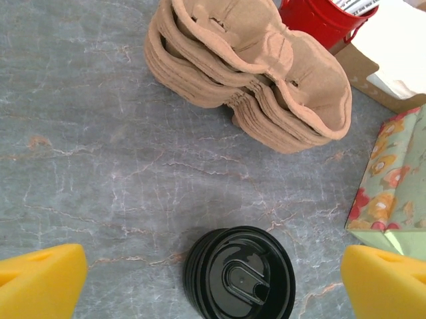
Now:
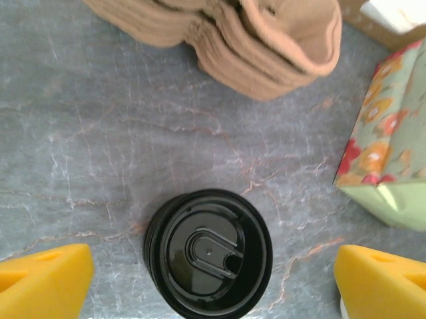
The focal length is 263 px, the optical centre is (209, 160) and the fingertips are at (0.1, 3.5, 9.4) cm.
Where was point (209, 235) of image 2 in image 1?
[241, 265]
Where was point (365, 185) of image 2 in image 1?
[373, 230]
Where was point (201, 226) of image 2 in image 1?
[234, 258]
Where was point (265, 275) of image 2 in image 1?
[290, 303]
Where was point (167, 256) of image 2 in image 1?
[209, 280]
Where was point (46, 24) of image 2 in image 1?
[117, 86]
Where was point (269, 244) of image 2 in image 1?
[293, 276]
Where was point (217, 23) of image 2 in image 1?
[256, 96]
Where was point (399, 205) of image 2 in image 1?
[404, 250]
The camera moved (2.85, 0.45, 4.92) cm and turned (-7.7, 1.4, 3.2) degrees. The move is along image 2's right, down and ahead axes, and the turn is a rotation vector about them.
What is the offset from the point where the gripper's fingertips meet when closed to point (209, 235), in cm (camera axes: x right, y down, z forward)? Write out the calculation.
Same point in image 1: (241, 265)
Lens distortion: small
Corrected for the turn = (241, 265) rotated by (7.7, -1.4, -3.2) degrees = (238, 224)
Parallax in x = 238 - 209 = 29 px
Pixels from centre = 238 - 209 = 29 px
Depth = (focal length · move right - pixels from centre · move ahead) / parallax = (263 · 2.85 - 29 · 4.92) / 29 = (749.55 - 142.68) / 29 = 606.87 / 29 = 20.9 cm
Right of the camera = (x - centre x) · depth / focal length = (209 - 209) · 20.9 / 263 = 0.0 cm
Down from the camera = (y - centre y) · depth / focal length = (235 - 160) · 20.9 / 263 = 6.0 cm
Offset = (right, down, depth) - fingertips = (0.0, 6.0, 20.9) - (0.1, 3.5, 9.4) = (-0.1, 2.5, 11.5) cm
Is that point where the fingertips would close? no
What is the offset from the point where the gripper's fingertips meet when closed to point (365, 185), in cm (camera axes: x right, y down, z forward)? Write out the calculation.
Same point in image 1: (373, 230)
Lens distortion: small
Corrected for the turn = (373, 230) rotated by (7.7, -1.4, -3.2) degrees = (363, 184)
Parallax in x = 363 - 365 = -2 px, too small to triangulate
Depth ≈ 27.6 cm
Right of the camera = (x - centre x) · depth / focal length = (365 - 209) · 27.6 / 263 = 16.4 cm
Down from the camera = (y - centre y) · depth / focal length = (185 - 160) · 27.6 / 263 = 2.6 cm
Offset = (right, down, depth) - fingertips = (16.4, 2.6, 27.6) - (0.1, 3.5, 9.4) = (16.3, -0.9, 18.2) cm
Is that point where the fingertips would close? no
